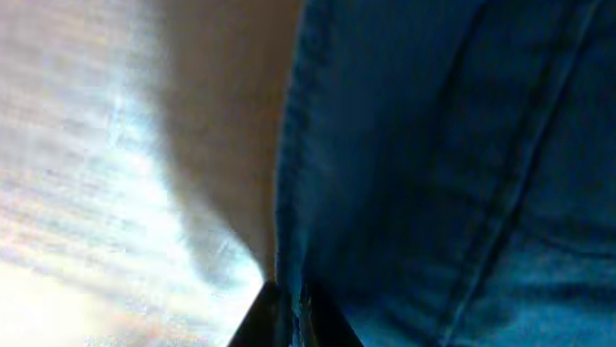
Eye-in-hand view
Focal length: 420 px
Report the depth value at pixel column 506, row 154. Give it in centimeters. 7.8 centimeters
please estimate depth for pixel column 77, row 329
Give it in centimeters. 10.9 centimeters
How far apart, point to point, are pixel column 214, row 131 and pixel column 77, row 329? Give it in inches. 2.8 inches
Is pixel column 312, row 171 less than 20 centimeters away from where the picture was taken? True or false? true
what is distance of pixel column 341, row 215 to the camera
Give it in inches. 3.4 inches
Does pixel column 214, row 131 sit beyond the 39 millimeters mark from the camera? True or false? true
